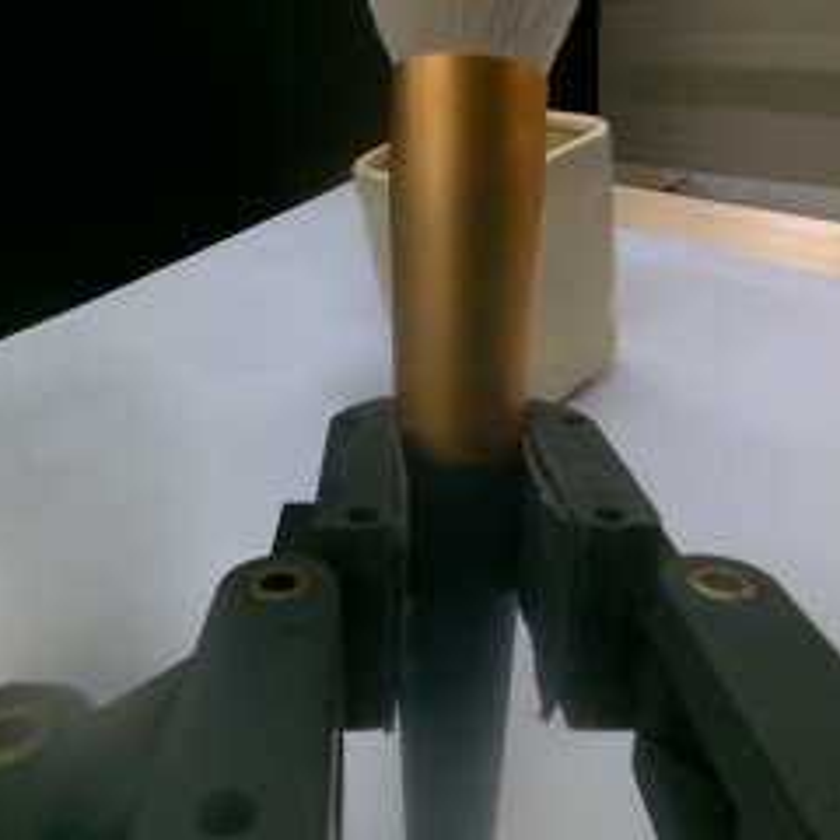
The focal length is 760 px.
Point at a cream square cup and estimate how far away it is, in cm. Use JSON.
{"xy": [575, 327], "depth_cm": 30.8}
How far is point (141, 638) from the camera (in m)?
0.270
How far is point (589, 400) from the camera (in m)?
0.327
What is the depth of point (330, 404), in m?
0.368
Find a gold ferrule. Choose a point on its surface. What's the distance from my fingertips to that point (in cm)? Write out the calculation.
Where the fingertips would meet: pixel (450, 463), depth: about 11.2 cm
Gold ferrule: pixel (467, 166), depth: about 7.4 cm
Ahead = object depth - fingertip depth = 7.4 - 11.2 = -3.8 cm
Right of the fingertips: about -0.1 cm
Down from the fingertips: about -3.1 cm
Distance = sqrt(ahead^2 + right^2 + down^2) = sqrt((-3.8)^2 + (-0.1)^2 + (-3.1)^2) = 4.9 cm
